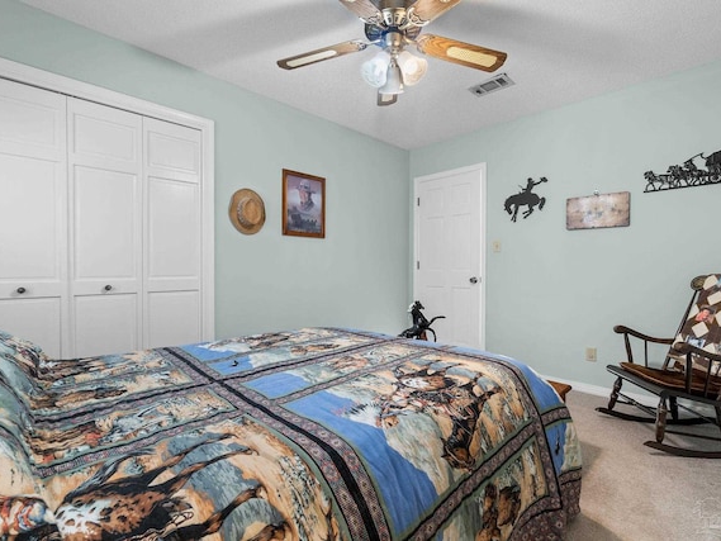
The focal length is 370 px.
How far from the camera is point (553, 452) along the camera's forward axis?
1496mm

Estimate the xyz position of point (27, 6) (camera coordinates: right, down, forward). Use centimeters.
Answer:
(-201, -159, 222)

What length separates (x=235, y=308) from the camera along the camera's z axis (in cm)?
320

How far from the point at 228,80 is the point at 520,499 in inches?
135

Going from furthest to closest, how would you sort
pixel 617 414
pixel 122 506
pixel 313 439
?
pixel 617 414 > pixel 313 439 > pixel 122 506

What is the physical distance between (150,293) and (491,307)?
10.7 feet

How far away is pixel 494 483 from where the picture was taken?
120 cm

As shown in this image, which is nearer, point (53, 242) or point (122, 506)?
point (122, 506)

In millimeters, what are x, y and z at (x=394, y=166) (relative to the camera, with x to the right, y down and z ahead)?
(425, -1295, 4604)

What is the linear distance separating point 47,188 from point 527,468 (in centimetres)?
303

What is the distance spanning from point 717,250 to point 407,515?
3.22 metres

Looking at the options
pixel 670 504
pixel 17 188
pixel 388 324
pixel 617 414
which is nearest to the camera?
pixel 670 504

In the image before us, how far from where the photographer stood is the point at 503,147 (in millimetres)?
3891

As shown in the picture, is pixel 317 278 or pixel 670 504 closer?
pixel 670 504

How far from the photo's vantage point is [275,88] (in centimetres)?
319

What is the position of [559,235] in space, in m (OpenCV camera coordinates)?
(1.90, -0.34, 3.54)

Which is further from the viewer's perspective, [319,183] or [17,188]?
[319,183]

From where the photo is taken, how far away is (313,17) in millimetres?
2272

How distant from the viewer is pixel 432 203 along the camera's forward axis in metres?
4.54

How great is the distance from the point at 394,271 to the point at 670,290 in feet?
8.71

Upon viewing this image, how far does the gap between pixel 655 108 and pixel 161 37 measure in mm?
3783

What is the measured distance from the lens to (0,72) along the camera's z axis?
2.14 meters

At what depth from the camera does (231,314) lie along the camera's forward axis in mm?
3179
